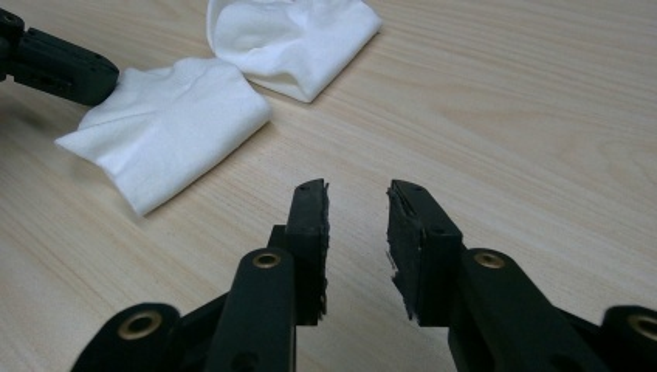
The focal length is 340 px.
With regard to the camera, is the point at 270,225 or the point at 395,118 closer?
the point at 270,225

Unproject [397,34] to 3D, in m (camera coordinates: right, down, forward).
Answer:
(0.045, -0.098, 0.218)

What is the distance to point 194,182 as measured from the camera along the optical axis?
16.5cm

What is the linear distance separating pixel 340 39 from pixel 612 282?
177 mm

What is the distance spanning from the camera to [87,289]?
0.14 m

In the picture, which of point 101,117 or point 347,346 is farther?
point 101,117

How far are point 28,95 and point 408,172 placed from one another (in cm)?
24.0

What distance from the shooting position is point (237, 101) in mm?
172

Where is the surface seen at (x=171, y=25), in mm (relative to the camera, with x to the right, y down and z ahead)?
(-114, -117, 244)

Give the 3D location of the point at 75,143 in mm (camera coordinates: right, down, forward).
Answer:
(-119, -20, 158)

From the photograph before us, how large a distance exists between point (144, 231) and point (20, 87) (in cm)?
15.7

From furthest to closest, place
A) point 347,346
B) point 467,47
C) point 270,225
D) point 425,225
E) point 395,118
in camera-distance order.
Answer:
point 467,47 → point 395,118 → point 270,225 → point 347,346 → point 425,225

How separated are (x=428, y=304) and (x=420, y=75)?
0.508 feet

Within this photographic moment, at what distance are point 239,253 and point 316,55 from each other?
4.78 inches

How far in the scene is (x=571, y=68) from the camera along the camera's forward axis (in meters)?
0.19

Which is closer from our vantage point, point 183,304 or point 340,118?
point 183,304

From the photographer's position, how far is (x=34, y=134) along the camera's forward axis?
19.3cm

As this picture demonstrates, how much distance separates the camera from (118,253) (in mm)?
147

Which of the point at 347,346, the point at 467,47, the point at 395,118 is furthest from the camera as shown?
the point at 467,47

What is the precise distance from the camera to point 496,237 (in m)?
0.14

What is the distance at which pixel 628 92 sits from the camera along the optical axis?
178 millimetres

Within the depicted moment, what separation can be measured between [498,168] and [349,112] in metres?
0.08

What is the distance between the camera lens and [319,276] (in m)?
0.07
